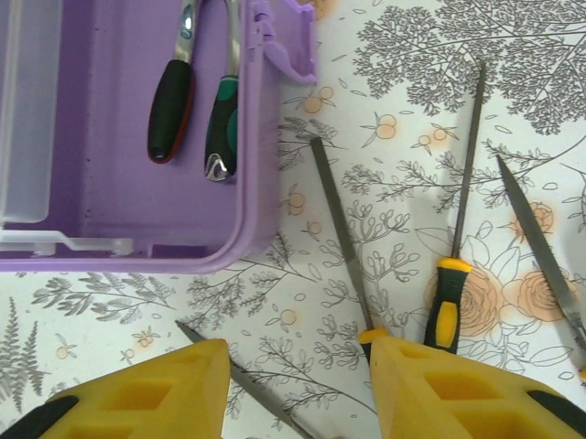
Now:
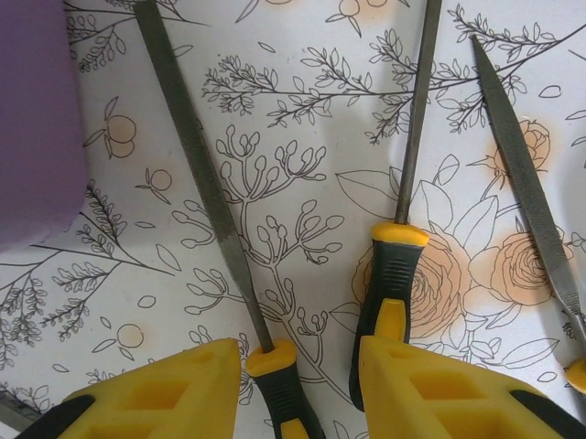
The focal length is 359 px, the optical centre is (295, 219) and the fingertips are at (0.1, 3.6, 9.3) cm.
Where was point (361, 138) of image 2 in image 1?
[430, 210]
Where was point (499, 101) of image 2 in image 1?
[515, 191]
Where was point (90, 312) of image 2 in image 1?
[267, 300]
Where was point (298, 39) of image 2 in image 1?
[395, 156]
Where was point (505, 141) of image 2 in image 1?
[521, 214]
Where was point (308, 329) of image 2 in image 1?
[395, 323]
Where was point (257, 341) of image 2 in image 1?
[365, 325]
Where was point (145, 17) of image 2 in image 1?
[315, 145]
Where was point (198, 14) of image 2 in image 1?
[342, 143]
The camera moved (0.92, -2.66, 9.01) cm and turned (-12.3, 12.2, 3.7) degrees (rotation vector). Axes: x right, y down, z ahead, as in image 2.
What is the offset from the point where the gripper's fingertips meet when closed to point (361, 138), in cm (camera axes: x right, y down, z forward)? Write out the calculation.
Match in image 1: (430, 210)
Lens distortion: small, but the point shifts too little to triangulate reliably
Estimated depth ≈ 11.4 cm
Right of the camera = (x − centre x) × depth / focal length = (361 − 295) × 11.4 / 359 = 2.1 cm
Down from the camera = (y − centre y) × depth / focal length = (138 − 219) × 11.4 / 359 = -2.6 cm
From the fingertips = (right, down, depth) − fingertips = (2.1, -2.6, 11.4) − (0.1, 3.6, 9.3) = (2.0, -6.2, 2.1) cm
Between the fingers? no
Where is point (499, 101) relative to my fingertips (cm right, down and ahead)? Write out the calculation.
Match in image 1: (515, 191)
Lens distortion: small
With the camera's turn undone = (515, 191) rotated by (12.3, -12.2, -3.7) degrees = (423, 106)
Parallax in x = 423 − 499 = -76 px
Pixels from centre = 423 − 295 = 128 px
Depth = (focal length × move right − pixels from centre × move ahead) / parallax = (359 × 0.92 − 128 × 9.01) / (-76) = (330.28 − 1153.28) / (-76) = -823 / (-76) = 10.8 cm
Right of the camera = (x − centre x) × depth / focal length = (499 − 295) × 10.8 / 359 = 6.1 cm
Down from the camera = (y − centre y) × depth / focal length = (101 − 219) × 10.8 / 359 = -3.5 cm
From the fingertips = (right, down, depth) − fingertips = (6.1, -3.5, 10.8) − (0.1, 3.6, 9.3) = (6.0, -7.1, 1.5) cm
Between the fingers? no
